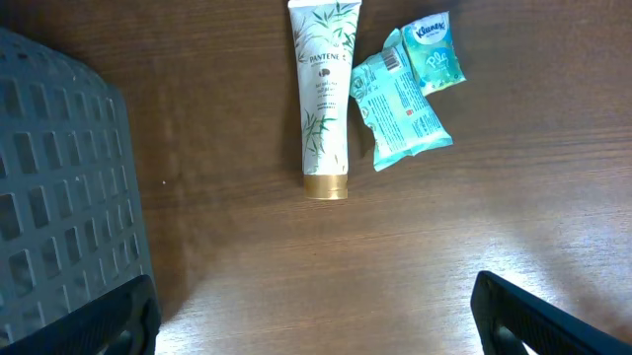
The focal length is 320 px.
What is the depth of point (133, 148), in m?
0.369
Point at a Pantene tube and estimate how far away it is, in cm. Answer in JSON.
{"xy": [323, 18], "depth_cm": 32.8}
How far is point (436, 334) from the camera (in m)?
0.410
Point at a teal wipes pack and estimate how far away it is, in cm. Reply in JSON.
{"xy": [400, 118], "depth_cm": 32.7}
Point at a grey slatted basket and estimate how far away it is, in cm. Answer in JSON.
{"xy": [73, 240], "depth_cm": 24.2}
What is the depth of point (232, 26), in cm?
35.0
